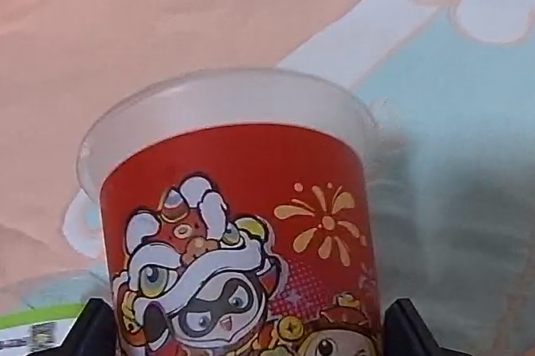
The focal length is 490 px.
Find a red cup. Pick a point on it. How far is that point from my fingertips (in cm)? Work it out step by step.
Where the fingertips would meet: at (250, 317), depth ≈ 12.9 cm
Red cup: at (250, 350), depth ≈ 9.0 cm
Ahead = object depth - fingertip depth = 9.0 - 12.9 = -3.9 cm
Right of the fingertips ≈ 0.0 cm
Down from the fingertips ≈ -0.4 cm
Total distance = √(ahead² + right² + down²) = √((-3.9)² + 0.0² + (-0.4)²) = 3.9 cm
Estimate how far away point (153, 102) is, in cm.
11.0
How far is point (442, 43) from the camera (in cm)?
21.9
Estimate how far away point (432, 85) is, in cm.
20.6
